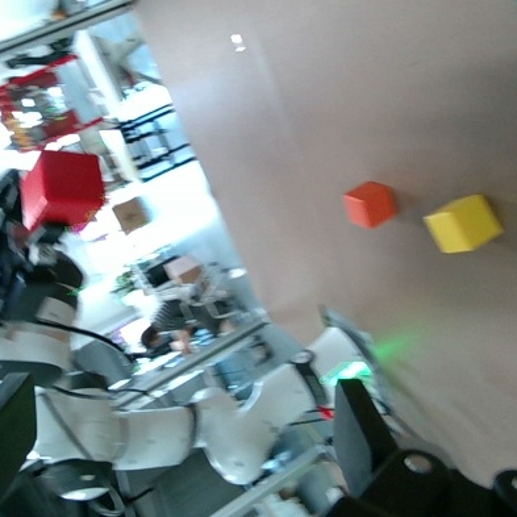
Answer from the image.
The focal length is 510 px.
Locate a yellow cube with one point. (x=462, y=225)
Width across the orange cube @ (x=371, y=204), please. Maybe 77 mm.
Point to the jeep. I don't see the jeep anywhere in the frame.
